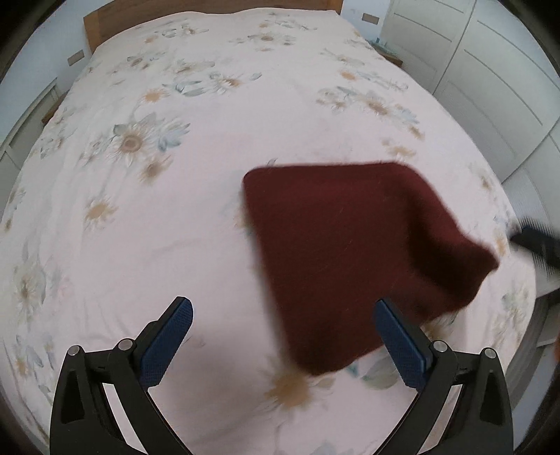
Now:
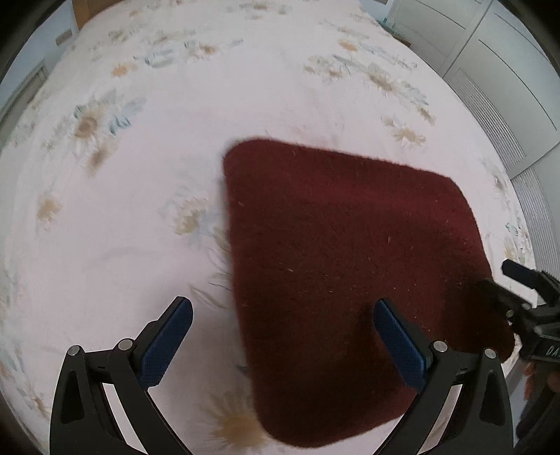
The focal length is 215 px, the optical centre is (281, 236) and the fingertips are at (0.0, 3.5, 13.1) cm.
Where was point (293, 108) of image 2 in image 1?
[311, 136]
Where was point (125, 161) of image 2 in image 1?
[180, 174]
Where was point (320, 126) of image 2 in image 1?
[333, 149]
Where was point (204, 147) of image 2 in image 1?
[244, 165]
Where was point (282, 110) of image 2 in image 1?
[302, 137]
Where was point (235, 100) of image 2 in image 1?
[264, 129]
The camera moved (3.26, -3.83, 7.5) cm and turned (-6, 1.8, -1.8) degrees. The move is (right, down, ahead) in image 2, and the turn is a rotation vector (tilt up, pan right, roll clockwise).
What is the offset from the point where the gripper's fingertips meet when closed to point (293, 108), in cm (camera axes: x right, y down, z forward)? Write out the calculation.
Same point in image 1: (311, 136)
Lens distortion: too large to triangulate
Depth by eye ≈ 25.4 cm
Right of the camera ≈ 1.6 cm
Down from the camera ≈ -17.4 cm
From the fingertips = (right, down, depth) − fingertips = (1.6, -17.4, 25.4) − (0.0, 3.5, 13.1) = (1.6, -20.9, 12.3) cm
If I closed now, would that point be between the fingertips? no
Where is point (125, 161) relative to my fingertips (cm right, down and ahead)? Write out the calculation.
Same point in image 1: (180, 174)
Lens distortion: too large to triangulate
Depth by eye ≈ 20.0 cm
Right of the camera ≈ -19.2 cm
Down from the camera ≈ -9.2 cm
From the fingertips = (right, down, depth) − fingertips = (-19.2, -9.2, 20.0) − (0.0, 3.5, 13.1) = (-19.2, -12.7, 6.9) cm
If I closed now, would that point be between the fingertips? no
